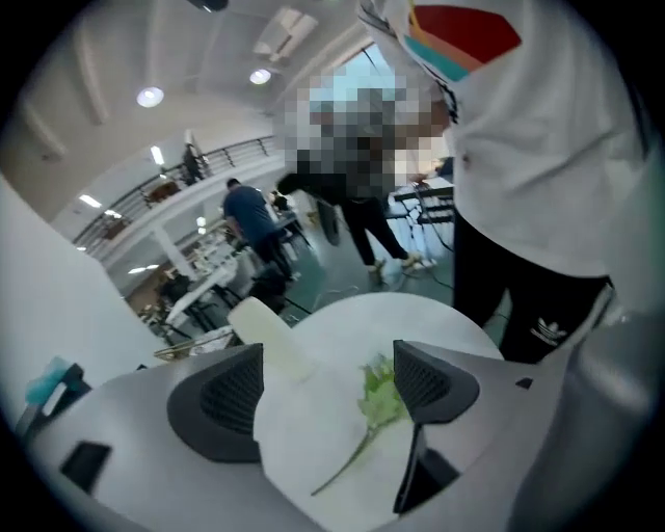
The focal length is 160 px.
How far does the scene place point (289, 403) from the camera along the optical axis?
262 millimetres

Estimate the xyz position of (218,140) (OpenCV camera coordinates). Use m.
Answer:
(-3.590, -4.056, 3.487)

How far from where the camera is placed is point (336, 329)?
37.6cm

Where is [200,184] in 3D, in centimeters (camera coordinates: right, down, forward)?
(-347.1, -222.1, 310.7)

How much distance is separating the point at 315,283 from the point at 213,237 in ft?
12.256

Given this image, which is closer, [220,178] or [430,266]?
[430,266]

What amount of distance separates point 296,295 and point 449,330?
196.7 centimetres

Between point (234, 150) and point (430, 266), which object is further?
point (234, 150)

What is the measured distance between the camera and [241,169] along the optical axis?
12.756 ft

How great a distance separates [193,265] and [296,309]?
3880 mm

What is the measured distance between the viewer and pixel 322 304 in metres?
1.689

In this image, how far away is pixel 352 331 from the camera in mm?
351

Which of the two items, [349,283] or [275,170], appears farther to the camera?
[275,170]

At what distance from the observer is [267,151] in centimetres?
469.7

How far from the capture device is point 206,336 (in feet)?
3.251

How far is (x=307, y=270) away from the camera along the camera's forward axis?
252.1 cm

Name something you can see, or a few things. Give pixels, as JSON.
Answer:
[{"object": "flower", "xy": [380, 400]}, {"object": "vase", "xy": [273, 333]}]

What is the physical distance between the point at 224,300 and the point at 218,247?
11.412 feet
